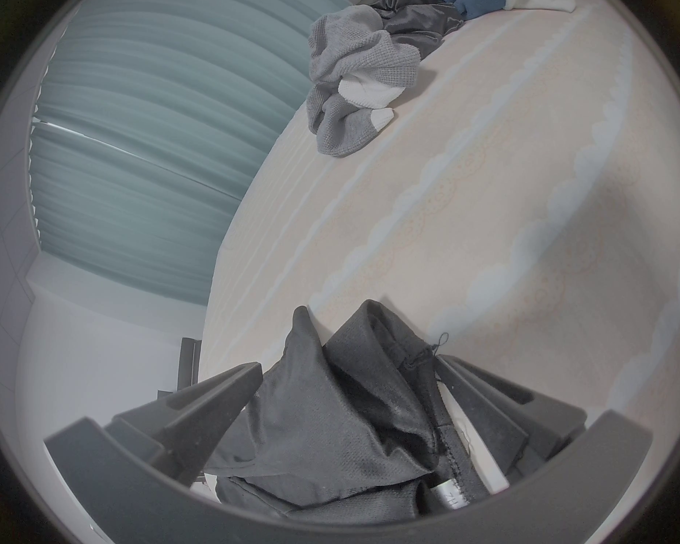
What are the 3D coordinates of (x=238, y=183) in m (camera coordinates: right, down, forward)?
(-0.772, -0.669, 1.252)

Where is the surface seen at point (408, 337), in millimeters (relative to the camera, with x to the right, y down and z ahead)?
(35, 34, 92)

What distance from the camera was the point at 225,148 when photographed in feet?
3.407

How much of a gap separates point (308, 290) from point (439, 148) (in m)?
0.165

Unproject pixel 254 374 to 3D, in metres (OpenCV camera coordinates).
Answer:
(-0.043, 0.052, 0.084)

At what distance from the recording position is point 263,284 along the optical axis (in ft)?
0.942

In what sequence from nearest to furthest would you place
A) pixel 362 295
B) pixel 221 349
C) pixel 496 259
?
pixel 496 259
pixel 362 295
pixel 221 349

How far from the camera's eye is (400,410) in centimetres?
7.9

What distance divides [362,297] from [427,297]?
4.7 cm

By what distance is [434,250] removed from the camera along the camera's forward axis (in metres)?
0.101

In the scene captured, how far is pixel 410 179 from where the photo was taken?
0.125 metres

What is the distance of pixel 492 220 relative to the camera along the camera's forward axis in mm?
79

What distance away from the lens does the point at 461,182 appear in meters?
0.095

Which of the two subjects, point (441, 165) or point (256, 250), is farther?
point (256, 250)

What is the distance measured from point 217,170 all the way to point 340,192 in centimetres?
144.6

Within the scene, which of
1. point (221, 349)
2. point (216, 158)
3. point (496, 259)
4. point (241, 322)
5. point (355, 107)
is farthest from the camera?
point (216, 158)

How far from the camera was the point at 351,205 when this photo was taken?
0.556 feet

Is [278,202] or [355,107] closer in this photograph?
[355,107]

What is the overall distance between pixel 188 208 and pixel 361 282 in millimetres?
1748

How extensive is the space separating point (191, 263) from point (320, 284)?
6.925 ft

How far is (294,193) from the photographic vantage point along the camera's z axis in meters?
0.306

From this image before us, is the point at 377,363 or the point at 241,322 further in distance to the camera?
the point at 241,322

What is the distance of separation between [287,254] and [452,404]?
0.229 meters
